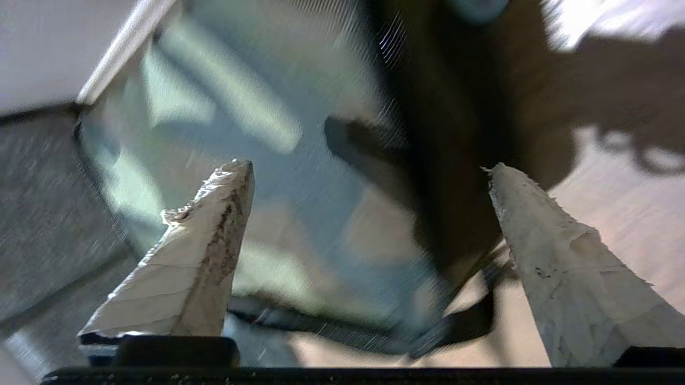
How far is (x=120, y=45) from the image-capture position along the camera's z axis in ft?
1.358

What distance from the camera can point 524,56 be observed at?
0.748 ft

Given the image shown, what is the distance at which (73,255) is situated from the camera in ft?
1.712

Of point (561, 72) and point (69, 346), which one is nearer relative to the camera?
point (561, 72)

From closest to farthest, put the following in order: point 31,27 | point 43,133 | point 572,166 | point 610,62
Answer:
point 610,62 < point 572,166 < point 31,27 < point 43,133

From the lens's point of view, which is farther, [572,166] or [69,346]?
[69,346]

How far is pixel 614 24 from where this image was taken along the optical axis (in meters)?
0.195

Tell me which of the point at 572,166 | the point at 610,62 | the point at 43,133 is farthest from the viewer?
the point at 43,133

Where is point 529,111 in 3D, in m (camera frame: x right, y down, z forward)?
(0.130, -0.058, 0.241)

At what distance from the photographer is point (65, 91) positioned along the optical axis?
0.509m

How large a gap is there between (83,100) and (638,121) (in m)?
0.711

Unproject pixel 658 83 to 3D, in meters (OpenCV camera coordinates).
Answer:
(0.180, -0.063, 0.196)

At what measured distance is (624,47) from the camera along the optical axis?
19.8 cm

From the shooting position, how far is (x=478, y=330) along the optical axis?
0.256m

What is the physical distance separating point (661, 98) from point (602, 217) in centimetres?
8.6

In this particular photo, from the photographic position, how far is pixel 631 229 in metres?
0.235

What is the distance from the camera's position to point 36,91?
46.5cm

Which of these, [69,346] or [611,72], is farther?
[69,346]

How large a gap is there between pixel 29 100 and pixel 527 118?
62.8cm

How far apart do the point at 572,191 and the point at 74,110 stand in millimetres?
692

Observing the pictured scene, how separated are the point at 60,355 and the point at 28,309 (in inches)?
3.41

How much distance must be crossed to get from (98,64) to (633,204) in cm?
60.1

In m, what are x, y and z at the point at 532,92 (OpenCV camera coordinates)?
(0.129, -0.069, 0.235)
